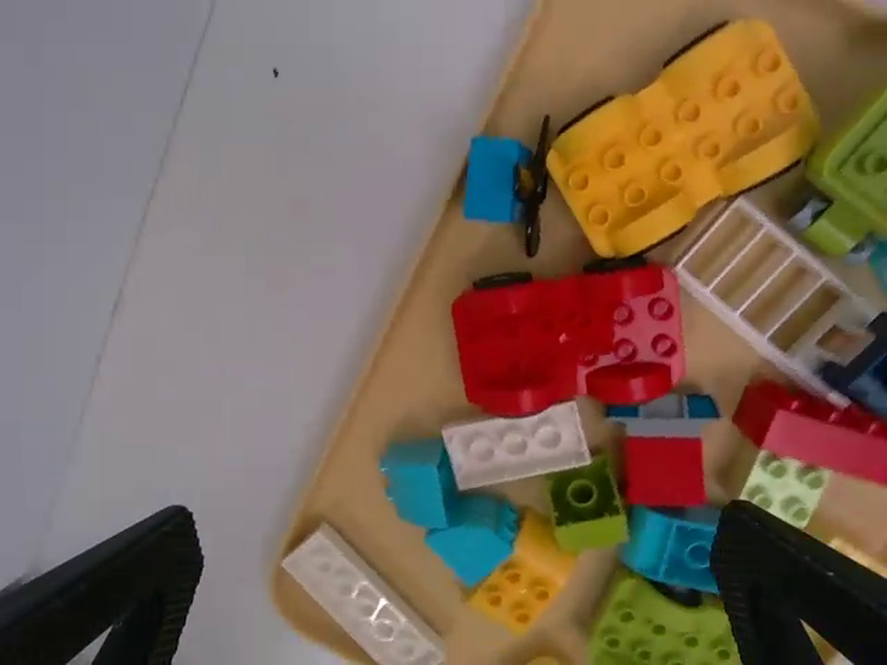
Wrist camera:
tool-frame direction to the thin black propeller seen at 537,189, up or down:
up
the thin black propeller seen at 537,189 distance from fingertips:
7 in
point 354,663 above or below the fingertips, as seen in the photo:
below
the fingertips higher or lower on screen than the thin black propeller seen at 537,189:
lower
